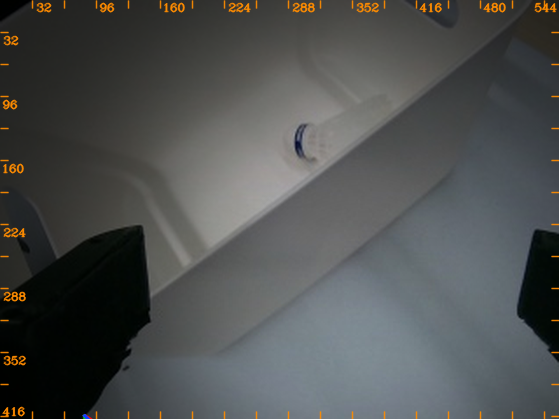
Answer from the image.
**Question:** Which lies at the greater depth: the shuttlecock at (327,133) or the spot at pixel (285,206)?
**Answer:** shuttlecock at (327,133)

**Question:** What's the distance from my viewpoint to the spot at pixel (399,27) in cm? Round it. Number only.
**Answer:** 25

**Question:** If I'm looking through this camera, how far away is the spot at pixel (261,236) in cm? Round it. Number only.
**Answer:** 14

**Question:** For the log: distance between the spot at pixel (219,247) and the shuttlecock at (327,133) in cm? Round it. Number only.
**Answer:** 19

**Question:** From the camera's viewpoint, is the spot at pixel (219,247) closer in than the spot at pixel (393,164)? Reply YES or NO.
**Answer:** YES

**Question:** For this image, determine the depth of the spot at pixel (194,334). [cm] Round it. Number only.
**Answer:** 19

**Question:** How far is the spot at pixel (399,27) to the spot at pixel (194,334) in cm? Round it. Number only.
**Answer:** 23

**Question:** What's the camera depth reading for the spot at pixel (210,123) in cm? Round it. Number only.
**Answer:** 32

